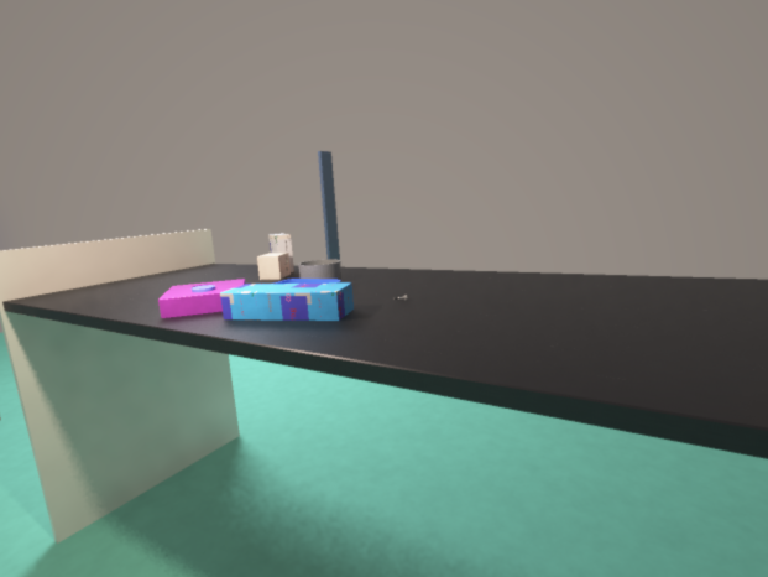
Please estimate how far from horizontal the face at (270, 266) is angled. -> 90 degrees.
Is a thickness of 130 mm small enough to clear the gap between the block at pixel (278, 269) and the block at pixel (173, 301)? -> Yep.
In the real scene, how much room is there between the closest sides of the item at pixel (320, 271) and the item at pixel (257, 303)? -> 234 mm.
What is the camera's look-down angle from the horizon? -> 11 degrees.
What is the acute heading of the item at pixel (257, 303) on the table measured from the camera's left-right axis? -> 15 degrees.
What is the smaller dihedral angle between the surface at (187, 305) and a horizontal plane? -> 90 degrees.
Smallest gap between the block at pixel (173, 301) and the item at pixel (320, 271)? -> 149 mm.
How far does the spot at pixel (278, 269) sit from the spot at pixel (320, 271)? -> 245 mm.
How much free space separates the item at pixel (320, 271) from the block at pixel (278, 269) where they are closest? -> 138 mm.
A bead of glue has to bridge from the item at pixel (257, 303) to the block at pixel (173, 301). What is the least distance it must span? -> 9 mm.
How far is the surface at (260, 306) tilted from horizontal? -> 90 degrees.
